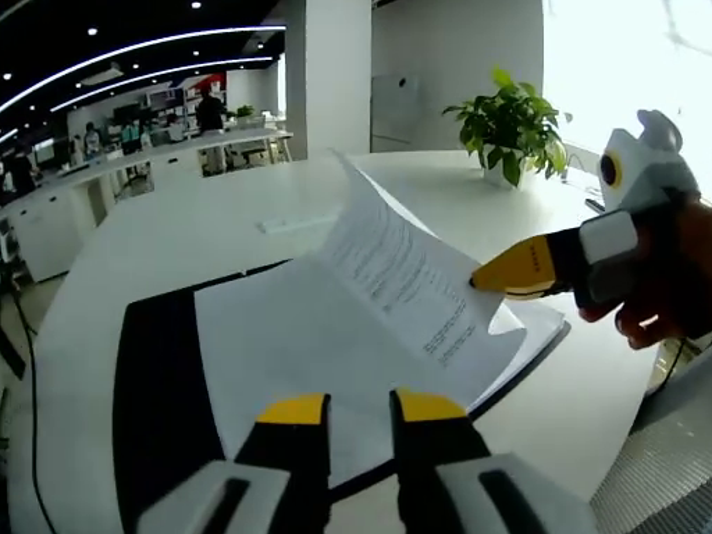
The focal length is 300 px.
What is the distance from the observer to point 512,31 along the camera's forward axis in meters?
1.71

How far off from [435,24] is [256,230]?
3.34 m

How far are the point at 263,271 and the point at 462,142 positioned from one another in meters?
0.80

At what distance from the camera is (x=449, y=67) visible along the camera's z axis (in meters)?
2.42

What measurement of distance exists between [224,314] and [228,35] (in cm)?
682.7

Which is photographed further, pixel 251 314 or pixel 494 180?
pixel 494 180

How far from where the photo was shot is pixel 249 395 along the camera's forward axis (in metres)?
0.23

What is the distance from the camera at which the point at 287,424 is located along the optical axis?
0.08 m

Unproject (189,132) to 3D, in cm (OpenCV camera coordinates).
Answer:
(-258.6, -206.1, 367.3)

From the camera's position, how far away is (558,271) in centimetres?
12.4

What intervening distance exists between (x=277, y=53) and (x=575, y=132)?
6.42 meters

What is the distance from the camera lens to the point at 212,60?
4778 millimetres

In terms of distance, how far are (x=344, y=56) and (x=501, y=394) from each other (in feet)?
10.29

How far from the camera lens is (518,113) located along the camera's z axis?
67.7cm

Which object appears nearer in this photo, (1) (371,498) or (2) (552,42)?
(1) (371,498)

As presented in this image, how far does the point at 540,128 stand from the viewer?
65.4cm

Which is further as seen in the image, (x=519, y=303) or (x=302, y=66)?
(x=302, y=66)

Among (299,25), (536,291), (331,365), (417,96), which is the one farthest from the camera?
(417,96)

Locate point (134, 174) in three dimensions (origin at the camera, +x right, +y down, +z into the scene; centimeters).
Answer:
(-415.3, -169.2, 412.2)

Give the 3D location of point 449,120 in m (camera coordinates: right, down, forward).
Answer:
(0.979, -1.526, 2.676)

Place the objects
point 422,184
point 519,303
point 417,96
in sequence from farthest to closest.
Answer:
point 417,96 > point 422,184 > point 519,303

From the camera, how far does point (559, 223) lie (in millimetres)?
583

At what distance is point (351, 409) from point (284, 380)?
2.60 inches
